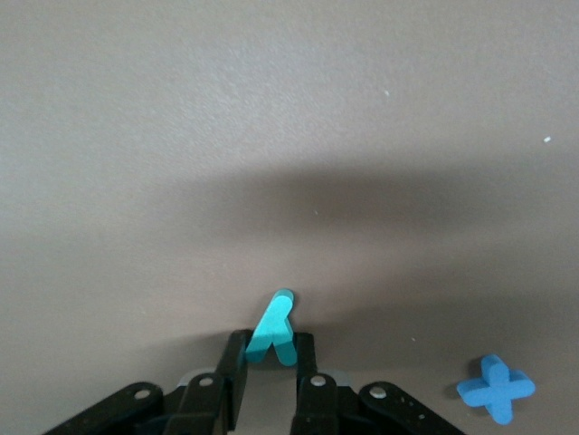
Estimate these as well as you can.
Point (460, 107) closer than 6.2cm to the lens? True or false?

false

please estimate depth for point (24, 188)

~15.2cm

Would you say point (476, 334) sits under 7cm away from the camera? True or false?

false

